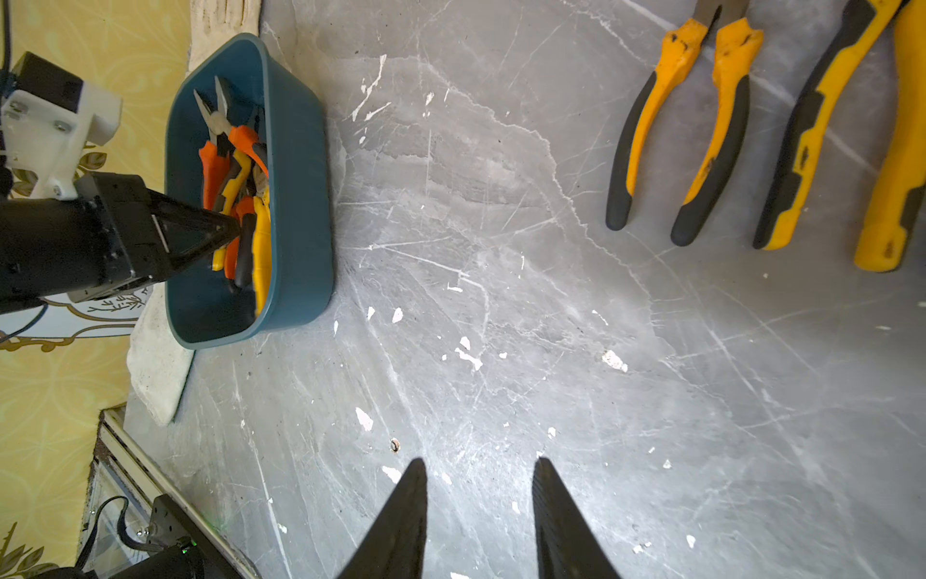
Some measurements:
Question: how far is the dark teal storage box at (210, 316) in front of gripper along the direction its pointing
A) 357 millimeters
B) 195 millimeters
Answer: B

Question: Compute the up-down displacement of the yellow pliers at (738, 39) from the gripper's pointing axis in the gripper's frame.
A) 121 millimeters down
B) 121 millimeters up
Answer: B

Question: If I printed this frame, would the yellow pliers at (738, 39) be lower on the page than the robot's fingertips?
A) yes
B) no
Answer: B

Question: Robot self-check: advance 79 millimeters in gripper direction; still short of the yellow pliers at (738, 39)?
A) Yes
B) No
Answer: A

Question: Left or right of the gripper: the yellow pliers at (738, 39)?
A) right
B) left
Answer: A

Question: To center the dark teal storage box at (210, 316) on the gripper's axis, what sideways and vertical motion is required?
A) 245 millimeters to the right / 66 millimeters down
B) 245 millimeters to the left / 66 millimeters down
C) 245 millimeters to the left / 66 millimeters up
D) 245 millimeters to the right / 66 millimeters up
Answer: B

